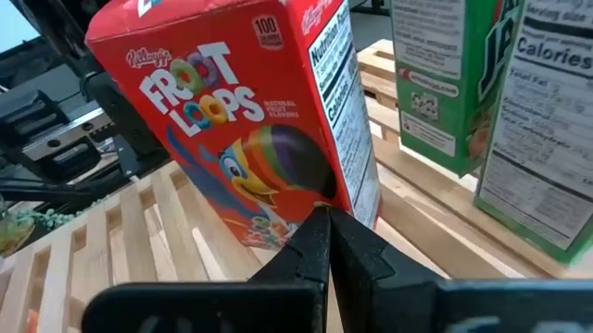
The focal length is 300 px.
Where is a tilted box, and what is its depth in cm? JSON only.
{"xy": [250, 129], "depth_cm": 9.5}
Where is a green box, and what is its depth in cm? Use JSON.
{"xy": [519, 110], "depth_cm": 9.8}
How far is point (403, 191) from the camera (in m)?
0.17
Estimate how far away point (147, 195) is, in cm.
23.7
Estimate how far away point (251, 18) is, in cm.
6.7
